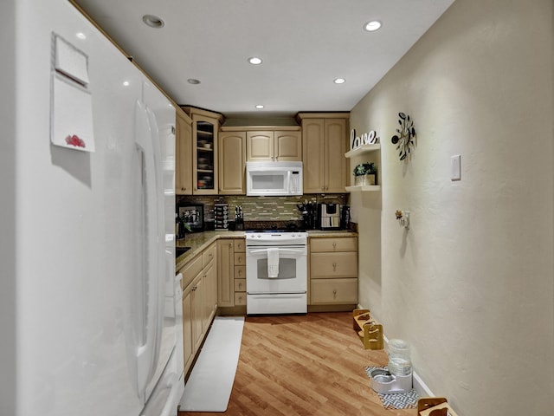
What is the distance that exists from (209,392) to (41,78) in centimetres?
217

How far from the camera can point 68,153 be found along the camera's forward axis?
0.51m

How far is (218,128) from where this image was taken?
12.5ft

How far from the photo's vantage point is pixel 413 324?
2.16m

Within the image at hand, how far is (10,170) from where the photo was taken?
43cm

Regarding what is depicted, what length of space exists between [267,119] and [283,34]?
7.02 feet

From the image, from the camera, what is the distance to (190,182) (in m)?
3.51

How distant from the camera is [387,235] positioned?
103 inches

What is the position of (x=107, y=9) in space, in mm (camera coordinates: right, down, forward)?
(-936, -1095, 1697)

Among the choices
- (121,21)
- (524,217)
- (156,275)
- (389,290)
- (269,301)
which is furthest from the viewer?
(269,301)

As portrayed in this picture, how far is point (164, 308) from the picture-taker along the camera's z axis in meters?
0.91

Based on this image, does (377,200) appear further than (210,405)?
Yes

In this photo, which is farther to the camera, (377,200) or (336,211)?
(336,211)

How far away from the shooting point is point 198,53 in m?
2.23

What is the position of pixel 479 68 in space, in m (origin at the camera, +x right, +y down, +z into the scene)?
(0.95, -0.65, 1.44)

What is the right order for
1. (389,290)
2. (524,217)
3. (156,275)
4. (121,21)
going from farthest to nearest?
(389,290), (121,21), (524,217), (156,275)

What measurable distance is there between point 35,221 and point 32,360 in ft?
0.67

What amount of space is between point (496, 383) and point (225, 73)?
2673 millimetres

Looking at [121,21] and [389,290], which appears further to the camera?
[389,290]

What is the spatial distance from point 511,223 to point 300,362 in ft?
5.97

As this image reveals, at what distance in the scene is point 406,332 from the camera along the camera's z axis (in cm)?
227

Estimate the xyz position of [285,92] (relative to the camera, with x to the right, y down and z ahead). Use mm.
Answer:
(82, -1155, 3066)

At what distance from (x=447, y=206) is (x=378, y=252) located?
1208 millimetres
